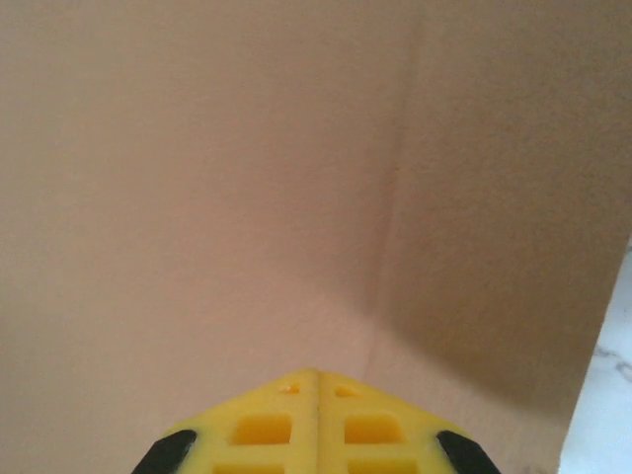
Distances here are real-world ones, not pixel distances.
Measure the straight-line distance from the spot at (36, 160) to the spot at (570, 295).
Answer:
23.0 cm
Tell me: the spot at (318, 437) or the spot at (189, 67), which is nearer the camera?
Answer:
the spot at (318, 437)
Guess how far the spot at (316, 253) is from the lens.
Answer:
13.0 cm
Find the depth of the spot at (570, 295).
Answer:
9.9 cm
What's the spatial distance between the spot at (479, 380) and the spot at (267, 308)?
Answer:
7.4 cm
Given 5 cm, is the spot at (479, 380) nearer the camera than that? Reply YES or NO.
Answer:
NO
